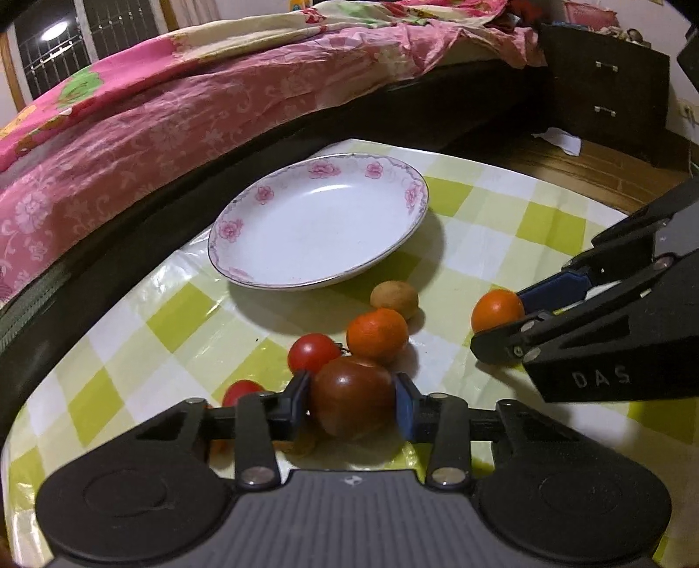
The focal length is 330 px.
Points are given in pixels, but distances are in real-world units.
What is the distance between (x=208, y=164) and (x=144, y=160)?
0.074 meters

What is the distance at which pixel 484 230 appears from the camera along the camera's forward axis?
0.244 metres

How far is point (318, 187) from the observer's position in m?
0.313

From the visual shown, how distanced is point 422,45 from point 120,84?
48.8 cm

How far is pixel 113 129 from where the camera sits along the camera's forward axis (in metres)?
0.225

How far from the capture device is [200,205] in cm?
30.9

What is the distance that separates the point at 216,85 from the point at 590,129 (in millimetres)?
1368

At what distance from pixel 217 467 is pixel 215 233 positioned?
0.187 metres

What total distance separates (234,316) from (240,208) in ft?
0.378

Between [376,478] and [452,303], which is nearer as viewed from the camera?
[376,478]

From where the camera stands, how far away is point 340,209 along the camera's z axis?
11.29 inches

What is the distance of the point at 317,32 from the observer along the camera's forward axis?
361 millimetres

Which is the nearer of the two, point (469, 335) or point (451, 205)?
point (469, 335)

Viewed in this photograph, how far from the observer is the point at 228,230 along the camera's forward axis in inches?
10.60

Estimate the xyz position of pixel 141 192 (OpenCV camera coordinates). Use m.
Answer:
(-0.211, -0.110, 0.262)

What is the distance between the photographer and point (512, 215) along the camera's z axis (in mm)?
249

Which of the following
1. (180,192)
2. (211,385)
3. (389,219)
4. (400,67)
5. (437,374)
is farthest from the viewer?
(400,67)

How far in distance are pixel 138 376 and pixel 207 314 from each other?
0.077 m

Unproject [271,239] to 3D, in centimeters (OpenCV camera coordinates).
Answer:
(-7.0, -5.5, 27.6)

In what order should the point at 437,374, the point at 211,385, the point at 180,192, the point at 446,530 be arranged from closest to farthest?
the point at 446,530 < the point at 437,374 < the point at 211,385 < the point at 180,192

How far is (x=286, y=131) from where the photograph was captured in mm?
351

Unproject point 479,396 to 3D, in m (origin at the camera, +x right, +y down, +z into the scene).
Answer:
(0.068, 0.051, 0.160)

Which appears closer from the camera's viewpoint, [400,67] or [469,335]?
[469,335]
